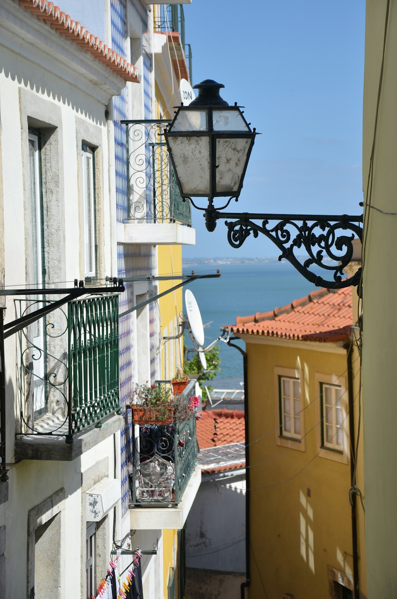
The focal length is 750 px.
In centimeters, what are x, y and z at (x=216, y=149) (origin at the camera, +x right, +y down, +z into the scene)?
(10, -84, 421)

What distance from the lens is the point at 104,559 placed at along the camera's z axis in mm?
8086

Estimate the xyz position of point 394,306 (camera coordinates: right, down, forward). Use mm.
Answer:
(905, 34, 3455)

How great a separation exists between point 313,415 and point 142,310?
548 cm

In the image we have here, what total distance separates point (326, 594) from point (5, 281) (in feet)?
40.1

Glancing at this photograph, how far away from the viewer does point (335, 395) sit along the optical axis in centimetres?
1472

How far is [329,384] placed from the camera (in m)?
14.9

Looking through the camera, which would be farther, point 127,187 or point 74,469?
point 127,187

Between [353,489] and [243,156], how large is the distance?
2724 millimetres

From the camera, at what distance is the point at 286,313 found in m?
16.7

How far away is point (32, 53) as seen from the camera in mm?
5605

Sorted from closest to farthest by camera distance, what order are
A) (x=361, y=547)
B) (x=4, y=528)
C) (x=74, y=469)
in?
(x=4, y=528)
(x=74, y=469)
(x=361, y=547)

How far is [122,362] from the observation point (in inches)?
382

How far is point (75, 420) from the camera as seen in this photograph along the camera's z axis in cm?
543

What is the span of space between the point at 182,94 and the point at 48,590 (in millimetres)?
7778

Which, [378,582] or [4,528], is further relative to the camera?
[4,528]

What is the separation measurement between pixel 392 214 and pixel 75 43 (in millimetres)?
3694

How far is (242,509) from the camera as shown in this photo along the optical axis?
21.0m

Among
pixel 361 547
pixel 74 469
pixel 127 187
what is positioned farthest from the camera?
pixel 361 547

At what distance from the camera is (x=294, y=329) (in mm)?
15367

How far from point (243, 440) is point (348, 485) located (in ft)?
25.9

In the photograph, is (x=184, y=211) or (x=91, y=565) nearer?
(x=91, y=565)

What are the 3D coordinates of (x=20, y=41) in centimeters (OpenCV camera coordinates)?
(-127, -185, 534)
